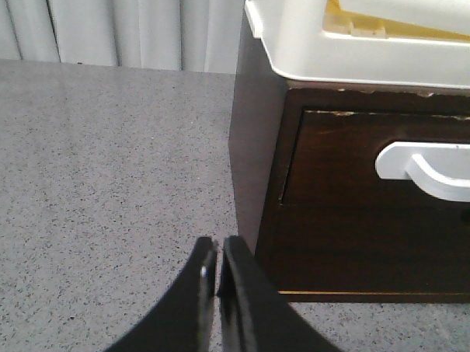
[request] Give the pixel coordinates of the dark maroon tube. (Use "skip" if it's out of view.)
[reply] skip
